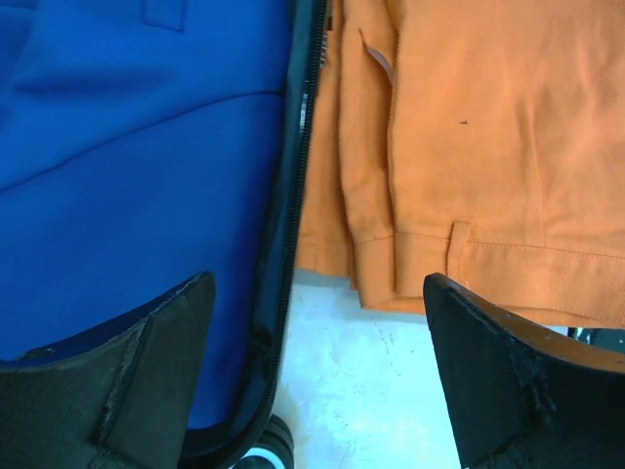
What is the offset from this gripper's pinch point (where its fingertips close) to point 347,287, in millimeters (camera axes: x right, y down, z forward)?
(23, 23, 158)

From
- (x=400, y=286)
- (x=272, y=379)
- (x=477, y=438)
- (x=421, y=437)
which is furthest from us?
(x=421, y=437)

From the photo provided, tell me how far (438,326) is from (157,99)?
195 mm

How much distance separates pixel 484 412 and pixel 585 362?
0.04m

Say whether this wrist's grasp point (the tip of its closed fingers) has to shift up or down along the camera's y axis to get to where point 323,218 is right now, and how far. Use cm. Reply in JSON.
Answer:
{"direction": "up", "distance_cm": 3.1}

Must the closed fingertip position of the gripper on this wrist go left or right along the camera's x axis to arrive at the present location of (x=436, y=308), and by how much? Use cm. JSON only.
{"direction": "right", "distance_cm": 4.1}

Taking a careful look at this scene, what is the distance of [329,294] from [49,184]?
20.3cm

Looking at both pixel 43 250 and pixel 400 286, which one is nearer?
pixel 43 250

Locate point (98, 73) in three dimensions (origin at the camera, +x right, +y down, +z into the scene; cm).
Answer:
(-13.0, -9.6, 22.4)

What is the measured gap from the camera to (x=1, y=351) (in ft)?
0.66

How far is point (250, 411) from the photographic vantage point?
0.20 m

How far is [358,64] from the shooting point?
0.881ft

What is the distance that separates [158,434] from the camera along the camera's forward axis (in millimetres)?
100

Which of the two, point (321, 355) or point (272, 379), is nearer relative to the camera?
point (272, 379)

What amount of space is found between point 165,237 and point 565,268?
25.9 centimetres

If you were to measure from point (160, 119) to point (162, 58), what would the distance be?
0.04 m

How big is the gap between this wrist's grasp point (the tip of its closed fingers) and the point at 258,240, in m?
0.09

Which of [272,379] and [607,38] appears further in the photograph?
[607,38]

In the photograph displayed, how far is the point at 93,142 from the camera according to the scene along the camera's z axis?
8.68 inches

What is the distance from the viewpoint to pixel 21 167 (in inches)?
8.73

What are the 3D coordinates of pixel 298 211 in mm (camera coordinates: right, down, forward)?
(-10, -12, 191)

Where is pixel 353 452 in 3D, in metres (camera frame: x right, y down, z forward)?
(0.029, 0.175, 0.304)

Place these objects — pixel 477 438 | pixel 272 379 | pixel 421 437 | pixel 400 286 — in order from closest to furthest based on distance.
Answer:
pixel 477 438
pixel 272 379
pixel 400 286
pixel 421 437

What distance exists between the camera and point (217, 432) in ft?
0.67

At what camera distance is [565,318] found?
261mm

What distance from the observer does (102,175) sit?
0.711 ft

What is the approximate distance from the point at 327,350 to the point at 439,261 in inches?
4.52
